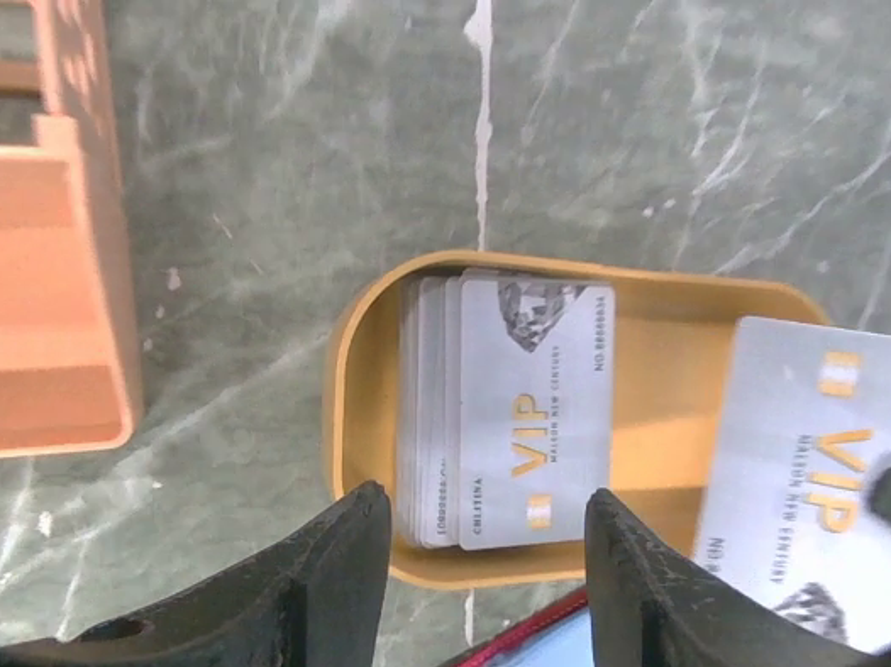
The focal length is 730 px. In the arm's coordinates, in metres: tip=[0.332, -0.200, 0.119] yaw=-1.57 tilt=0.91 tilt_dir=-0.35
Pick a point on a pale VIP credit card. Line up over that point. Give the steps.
Pale VIP credit card: pixel (536, 346)
Going straight down, the gripper lands at: (369, 446)
Offset right in the picture: about 0.046 m
Offset up in the picture: about 0.035 m
Picture right, in the arm's axes = (cos(yaw), sin(yaw)) = (cos(-1.57), sin(-1.57)) = (0.001, -1.000)
Picture up, in the arm's axes = (-sin(yaw), cos(yaw)) = (1.000, 0.001)
Move = offset right * picture right + offset up * picture up = 0.046 * (0.001, -1.000) + 0.035 * (1.000, 0.001) = (0.035, -0.046) m
Target = tip + move = (0.332, -0.200) + (0.035, -0.046) = (0.367, -0.246) m
Length of the move = sqrt(0.035^2 + (-0.046)^2) = 0.058 m
Lined up already (within 0.02 m)? 0.058 >= 0.02, so no
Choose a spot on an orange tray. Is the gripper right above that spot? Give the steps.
Orange tray: pixel (680, 312)
Going straight down, the gripper lands at: (369, 446)
Offset right in the picture: about 0.123 m
Offset up in the picture: about 0.051 m
Picture right, in the arm's axes = (cos(yaw), sin(yaw)) = (cos(-1.57), sin(-1.57)) = (0.001, -1.000)
Picture up, in the arm's axes = (-sin(yaw), cos(yaw)) = (1.000, 0.001)
Move = offset right * picture right + offset up * picture up = 0.123 * (0.001, -1.000) + 0.051 * (1.000, 0.001) = (0.051, -0.123) m
Target = tip + move = (0.332, -0.200) + (0.051, -0.123) = (0.383, -0.323) m
Length of the move = sqrt(0.051^2 + (-0.123)^2) = 0.133 m
Lined up (within 0.02 m)? 0.133 >= 0.02, so no
